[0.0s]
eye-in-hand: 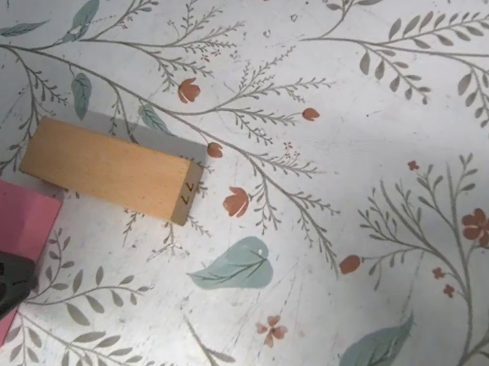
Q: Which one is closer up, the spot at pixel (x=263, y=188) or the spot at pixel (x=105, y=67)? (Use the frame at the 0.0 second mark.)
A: the spot at pixel (x=263, y=188)
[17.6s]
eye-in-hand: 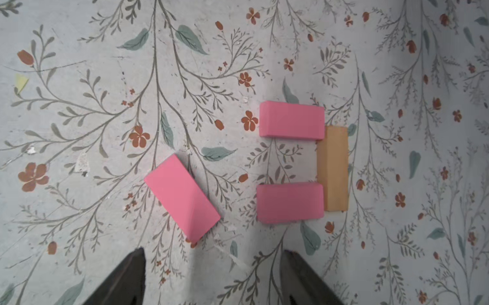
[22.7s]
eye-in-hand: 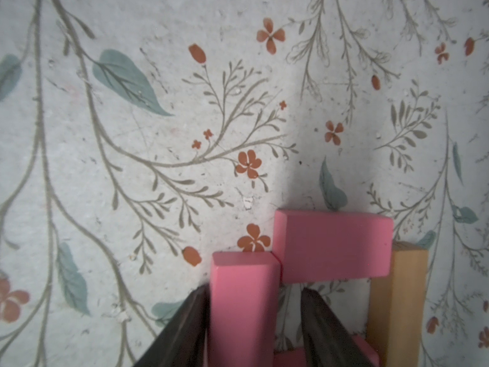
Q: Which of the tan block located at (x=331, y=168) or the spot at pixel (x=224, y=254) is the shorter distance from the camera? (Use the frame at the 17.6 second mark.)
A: the spot at pixel (x=224, y=254)
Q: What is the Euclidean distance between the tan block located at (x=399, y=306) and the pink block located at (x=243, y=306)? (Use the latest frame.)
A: 8.9 cm
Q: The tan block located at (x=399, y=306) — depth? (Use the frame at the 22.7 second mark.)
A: 11.0 cm
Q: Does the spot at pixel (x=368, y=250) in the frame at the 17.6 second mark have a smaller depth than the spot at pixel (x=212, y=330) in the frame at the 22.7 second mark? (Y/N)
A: N
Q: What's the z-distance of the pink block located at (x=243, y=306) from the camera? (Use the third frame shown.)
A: 8.5 cm
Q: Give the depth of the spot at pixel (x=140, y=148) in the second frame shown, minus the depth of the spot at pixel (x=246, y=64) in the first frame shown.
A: -4.5 cm
